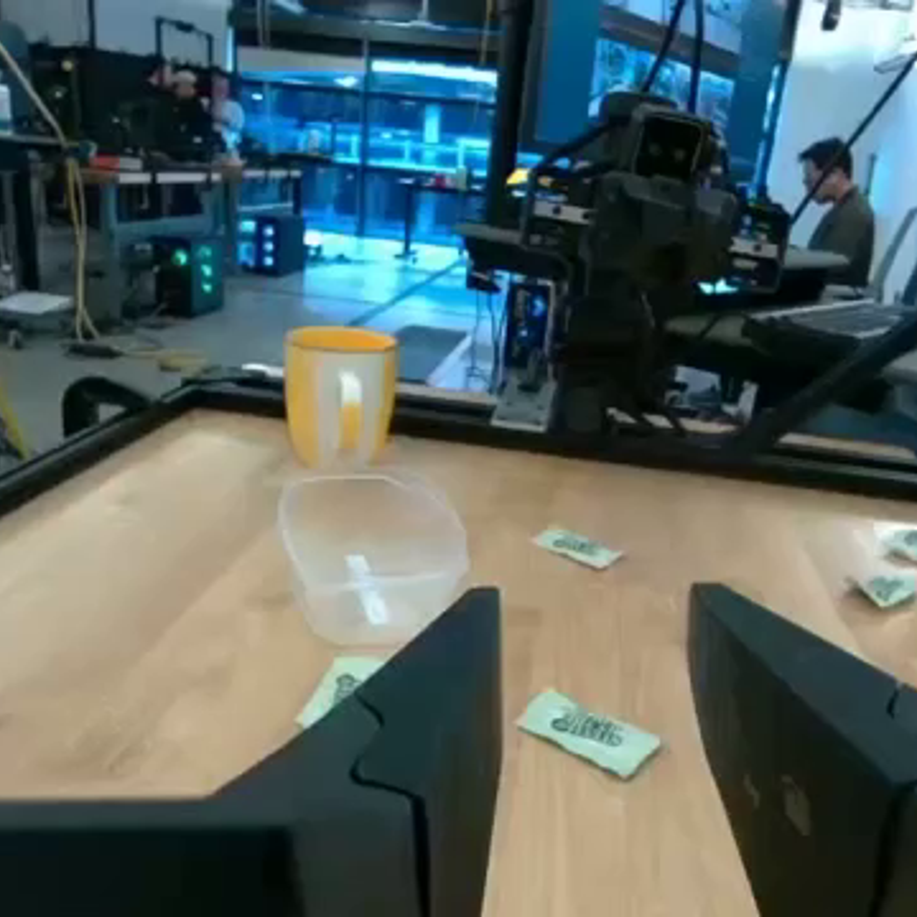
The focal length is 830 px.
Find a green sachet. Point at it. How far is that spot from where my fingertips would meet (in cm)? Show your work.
Where the fingertips would meet: at (590, 610), depth ≈ 11.0 cm
Green sachet: at (594, 737), depth ≈ 37.2 cm
Forward = object depth - fingertip depth = 37.2 - 11.0 = 26.2 cm
Right of the fingertips ≈ 2.6 cm
Down from the fingertips ≈ 10.3 cm
Total distance = √(forward² + right² + down²) = √(26.2² + 2.6² + 10.3²) = 28.3 cm
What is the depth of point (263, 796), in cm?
5.7
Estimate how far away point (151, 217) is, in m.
4.12
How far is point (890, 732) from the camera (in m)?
0.07
